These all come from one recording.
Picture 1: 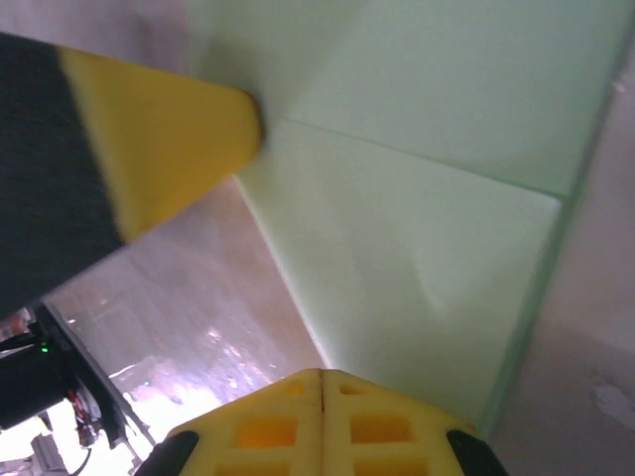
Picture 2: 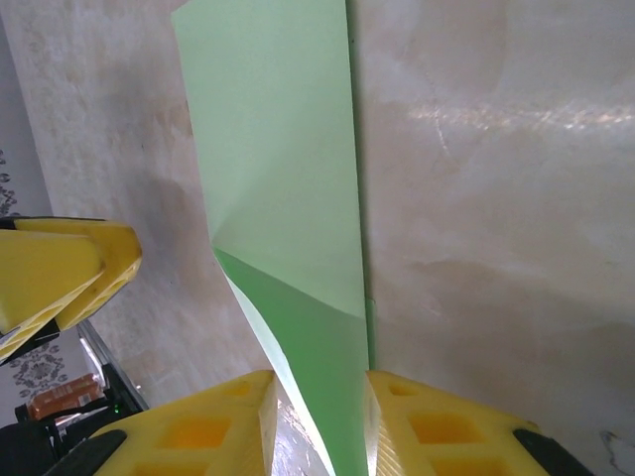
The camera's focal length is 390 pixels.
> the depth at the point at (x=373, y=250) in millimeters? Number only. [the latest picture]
108
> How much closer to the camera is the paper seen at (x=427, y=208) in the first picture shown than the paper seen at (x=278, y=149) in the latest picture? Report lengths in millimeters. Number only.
56
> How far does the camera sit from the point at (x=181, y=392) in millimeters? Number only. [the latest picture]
288
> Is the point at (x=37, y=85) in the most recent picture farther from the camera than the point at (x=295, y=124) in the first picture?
yes
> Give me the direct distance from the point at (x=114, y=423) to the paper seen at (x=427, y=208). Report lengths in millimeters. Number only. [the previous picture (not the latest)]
364
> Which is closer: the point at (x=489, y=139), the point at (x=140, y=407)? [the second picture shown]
point at (x=489, y=139)
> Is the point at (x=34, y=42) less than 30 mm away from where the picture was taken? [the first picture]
no
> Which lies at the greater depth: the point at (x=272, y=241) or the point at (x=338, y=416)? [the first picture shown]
point at (x=272, y=241)
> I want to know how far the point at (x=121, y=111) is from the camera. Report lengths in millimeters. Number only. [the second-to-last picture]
69
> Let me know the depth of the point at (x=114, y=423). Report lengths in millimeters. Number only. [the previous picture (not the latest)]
333
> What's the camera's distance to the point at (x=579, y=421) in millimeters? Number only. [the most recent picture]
77
